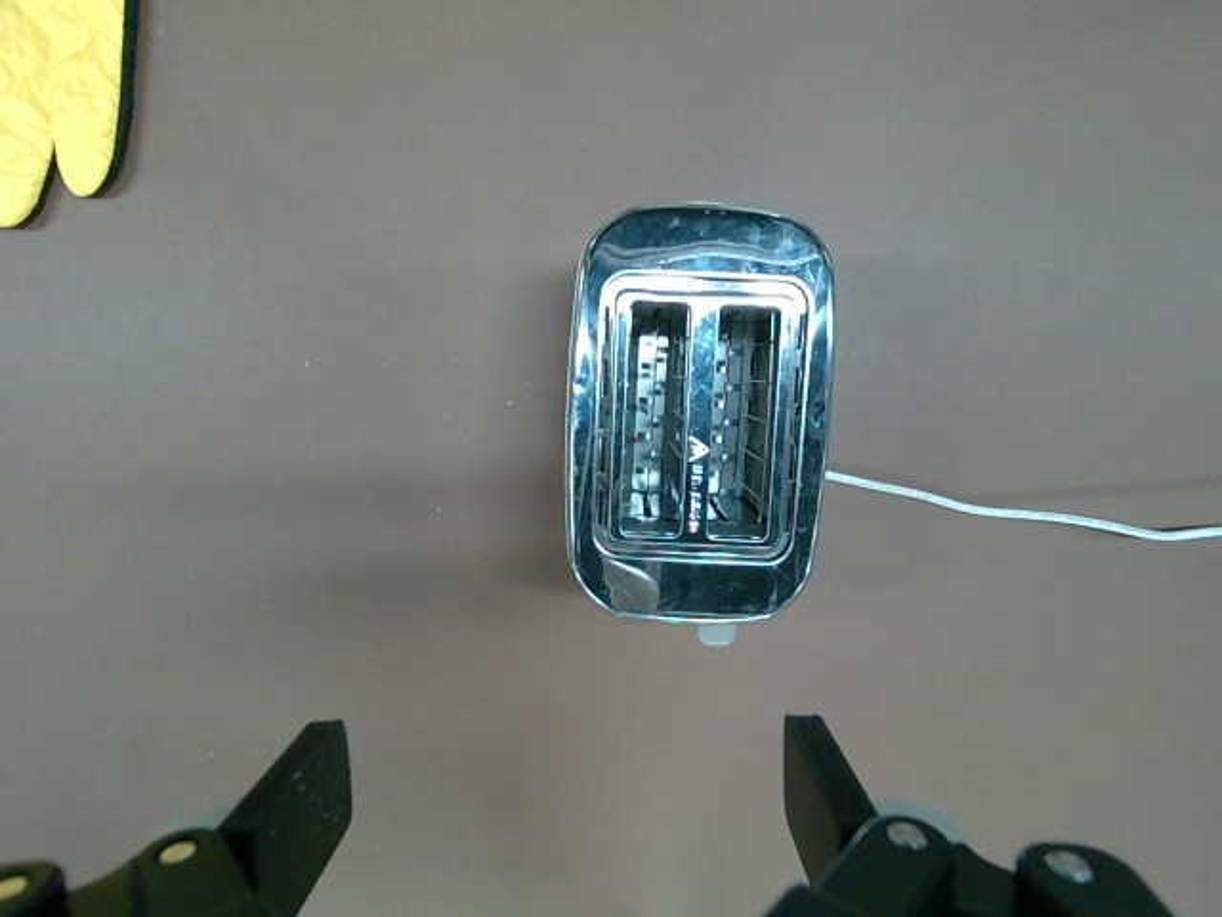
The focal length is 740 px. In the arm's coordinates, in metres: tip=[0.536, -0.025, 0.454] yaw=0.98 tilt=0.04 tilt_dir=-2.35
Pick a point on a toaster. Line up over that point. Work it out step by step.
Toaster: at (701, 411)
Where the gripper would land: (611, 511)
Error right in the image ≈ 0.053 m
Error up in the image ≈ 0.059 m
Image right, in the arm's axes = (cos(yaw), sin(yaw)) = (cos(0.98), sin(0.98)) = (0.557, 0.830)
Image up, in the arm's axes = (-sin(yaw), cos(yaw)) = (-0.830, 0.557)
Move = error right × image right + error up × image up = 0.053 × (0.557, 0.830) + 0.059 × (-0.830, 0.557) = (-0.019, 0.077) m
Target = tip + move = (0.536, -0.025) + (-0.019, 0.077) = (0.517, 0.052) m
Length of the move = √((-0.019)² + 0.077²) = 0.079 m
Already lined up (within 0.02 m)? 0.079 ≥ 0.02, so no
